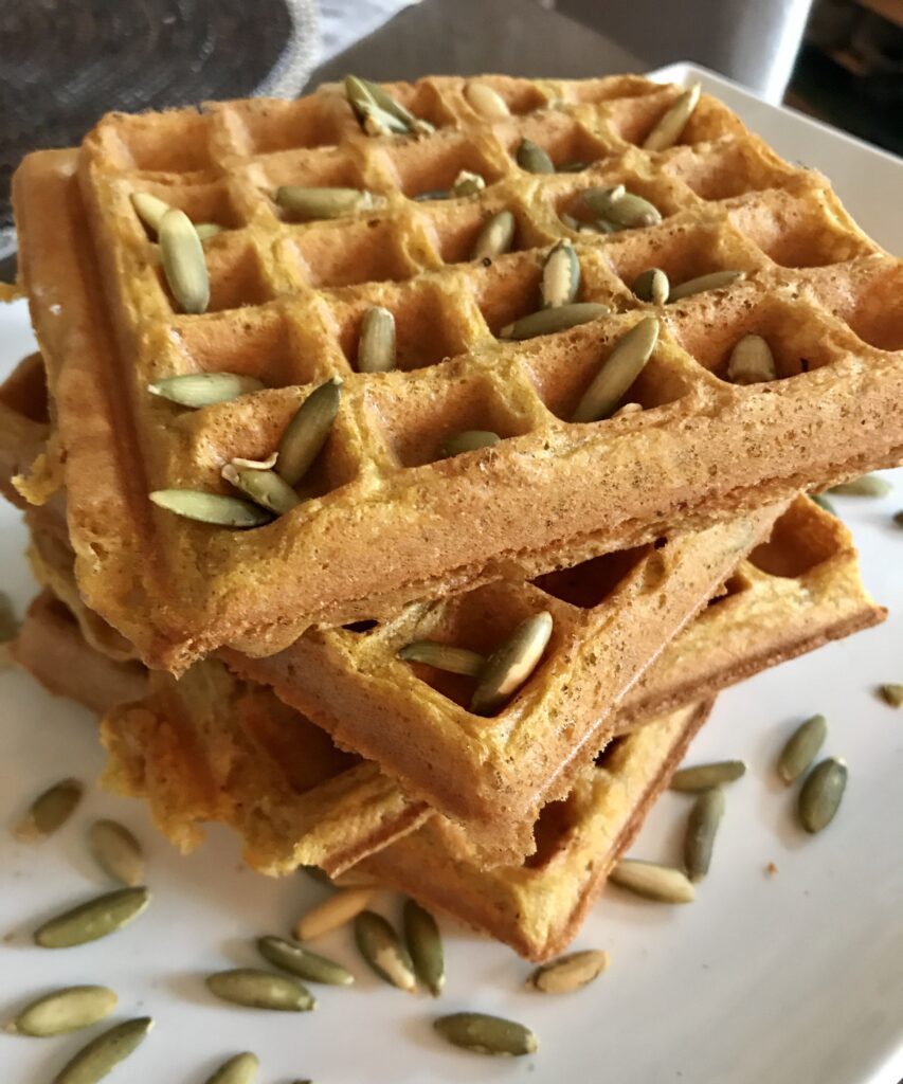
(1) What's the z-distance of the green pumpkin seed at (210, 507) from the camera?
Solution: ~19.0 cm
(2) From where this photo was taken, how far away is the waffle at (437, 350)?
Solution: ~21.9 cm
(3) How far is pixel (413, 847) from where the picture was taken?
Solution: ~23.1 cm
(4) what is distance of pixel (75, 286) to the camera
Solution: ~22.3 cm
